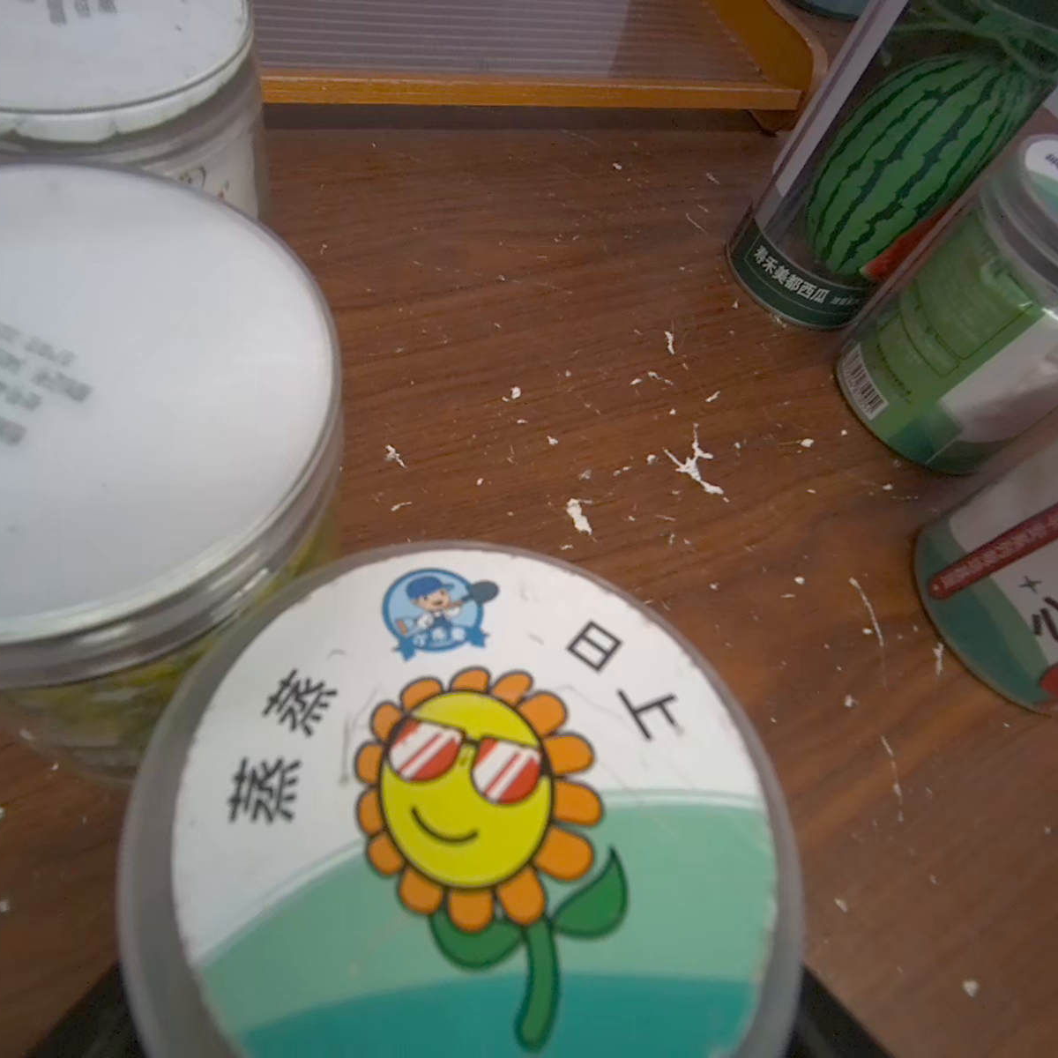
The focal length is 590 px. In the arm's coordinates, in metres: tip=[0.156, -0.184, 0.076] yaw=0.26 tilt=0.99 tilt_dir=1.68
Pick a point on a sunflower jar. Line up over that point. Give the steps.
Sunflower jar: at (468, 806)
Spot straight below the gripper: (453, 908)
Error right in the picture ≈ -0.007 m (measured in the arm's xy plane; from this camera angle, the point appears right of the landing spot)
Error up in the picture ≈ 0.009 m
Picture right, in the arm's axes = (cos(yaw), sin(yaw)) = (cos(0.26), sin(0.26)) = (0.966, 0.257)
Picture up, in the arm's axes = (-sin(yaw), cos(yaw)) = (-0.257, 0.966)
Move = error right × picture right + error up × picture up = -0.007 × (0.966, 0.257) + 0.009 × (-0.257, 0.966) = (-0.009, 0.007) m
Goal = tip + move = (0.156, -0.184) + (-0.009, 0.007) = (0.147, -0.177) m
Length of the move = √((-0.009)² + 0.007²) = 0.011 m
Lined up to begin with (within 0.02 m)? 0.011 < 0.02, so yes
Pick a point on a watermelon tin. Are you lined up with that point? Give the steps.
Watermelon tin: at (906, 156)
Spot straight below the gripper: (453, 908)
Error right in the picture ≈ 0.173 m
Error up in the picture ≈ 0.238 m
Picture right, in the arm's axes = (cos(yaw), sin(yaw)) = (cos(0.26), sin(0.26)) = (0.966, 0.257)
Picture up, in the arm's axes = (-sin(yaw), cos(yaw)) = (-0.257, 0.966)
Move = error right × picture right + error up × picture up = 0.173 × (0.966, 0.257) + 0.238 × (-0.257, 0.966) = (0.106, 0.274) m
Goal = tip + move = (0.156, -0.184) + (0.106, 0.274) = (0.262, 0.090) m
Length of the move = √(0.106² + 0.274²) = 0.294 m
Lined up (within 0.02 m)? 0.294 ≥ 0.02, so no
